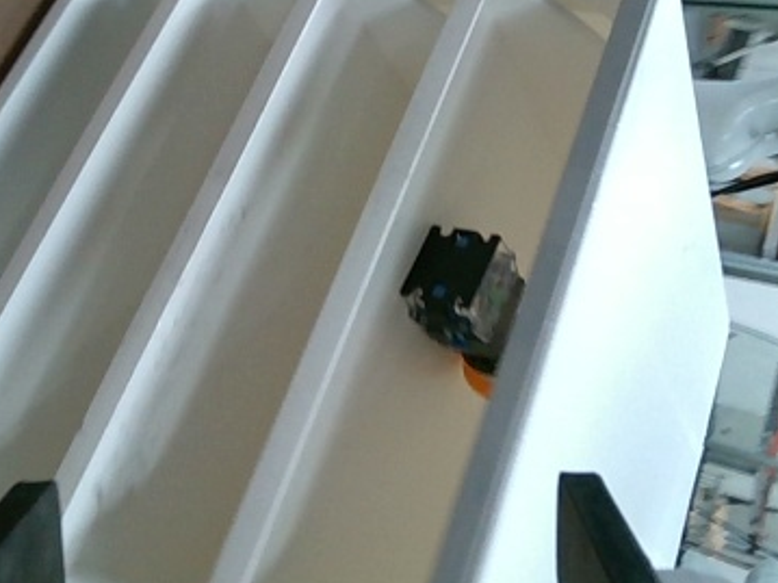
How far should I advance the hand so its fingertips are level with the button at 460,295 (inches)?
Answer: 5.5 inches.
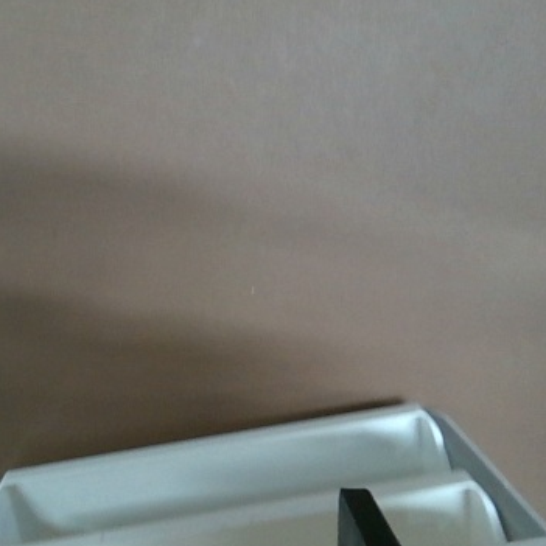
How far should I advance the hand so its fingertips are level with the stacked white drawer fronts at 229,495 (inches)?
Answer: 7.2 inches.
